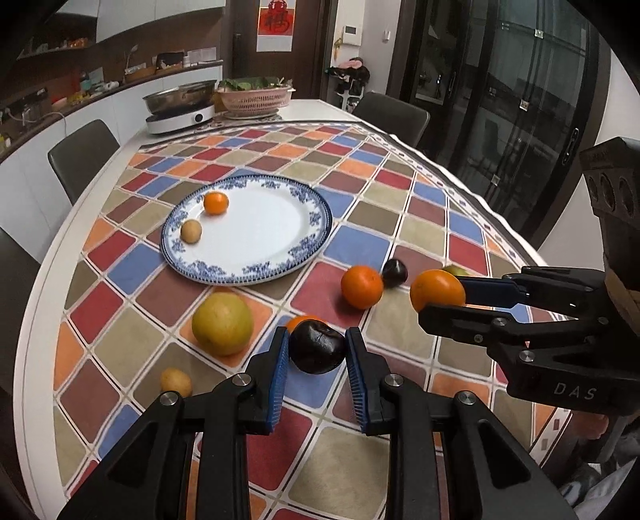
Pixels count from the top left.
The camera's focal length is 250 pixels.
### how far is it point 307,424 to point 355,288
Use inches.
Looks like 4.8 in.

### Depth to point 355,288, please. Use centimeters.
Somewhere near 21.4 cm.

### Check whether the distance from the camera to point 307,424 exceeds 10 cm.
Yes.

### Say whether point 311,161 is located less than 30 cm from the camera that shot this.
No.

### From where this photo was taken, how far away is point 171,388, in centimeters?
About 14.5 cm.

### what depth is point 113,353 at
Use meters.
Estimated at 0.167 m.

